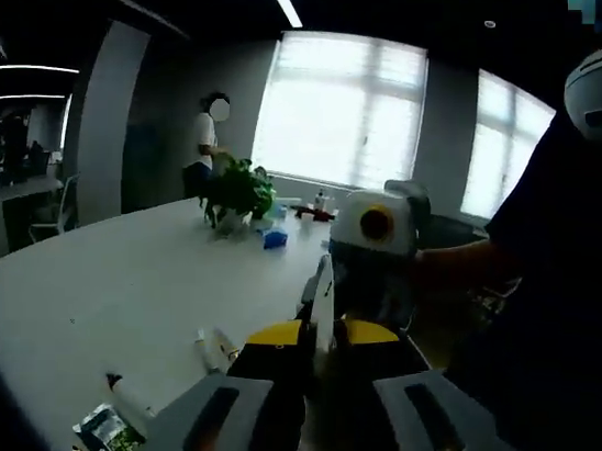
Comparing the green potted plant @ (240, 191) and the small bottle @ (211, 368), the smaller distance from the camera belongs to the small bottle.
